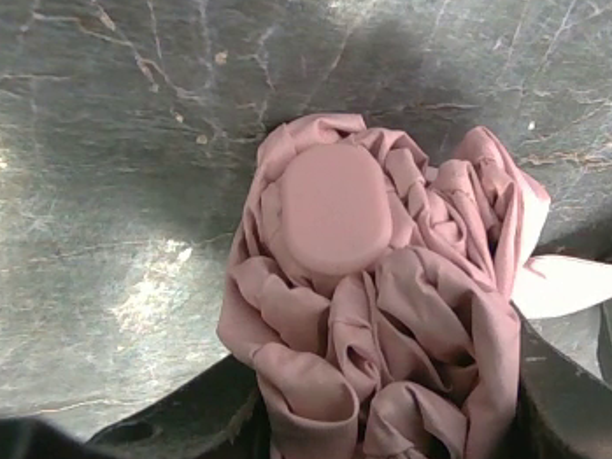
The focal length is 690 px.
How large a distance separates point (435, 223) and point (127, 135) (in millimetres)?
45

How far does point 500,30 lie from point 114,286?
0.08 m

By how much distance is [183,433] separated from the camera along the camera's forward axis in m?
0.08

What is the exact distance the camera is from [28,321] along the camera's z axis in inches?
4.90

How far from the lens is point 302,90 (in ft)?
0.34

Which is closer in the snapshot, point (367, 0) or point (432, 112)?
point (367, 0)

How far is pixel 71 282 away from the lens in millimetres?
120

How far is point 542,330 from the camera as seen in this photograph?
231 millimetres

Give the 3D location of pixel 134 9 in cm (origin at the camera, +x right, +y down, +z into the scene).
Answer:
(-2.0, -2.6, 8.5)

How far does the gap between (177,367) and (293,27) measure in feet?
0.29

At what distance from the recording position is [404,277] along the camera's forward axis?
3.60 inches

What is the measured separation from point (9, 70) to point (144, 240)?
40 millimetres

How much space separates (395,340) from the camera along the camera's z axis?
9.2 centimetres

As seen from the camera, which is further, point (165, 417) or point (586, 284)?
point (586, 284)

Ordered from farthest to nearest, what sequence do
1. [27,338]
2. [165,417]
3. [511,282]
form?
[27,338] > [511,282] > [165,417]

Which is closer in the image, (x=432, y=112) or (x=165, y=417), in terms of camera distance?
(x=165, y=417)

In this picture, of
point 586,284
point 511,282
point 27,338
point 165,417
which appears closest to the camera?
point 165,417

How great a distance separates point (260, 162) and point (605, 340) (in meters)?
0.17

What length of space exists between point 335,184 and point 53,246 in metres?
0.05

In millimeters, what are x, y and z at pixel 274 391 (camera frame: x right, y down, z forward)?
(-4, 21, 91)

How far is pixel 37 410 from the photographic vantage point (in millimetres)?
148

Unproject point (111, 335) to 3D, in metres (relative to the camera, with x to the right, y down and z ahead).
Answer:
(-0.036, 0.020, 0.136)

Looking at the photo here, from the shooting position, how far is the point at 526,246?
0.11 m
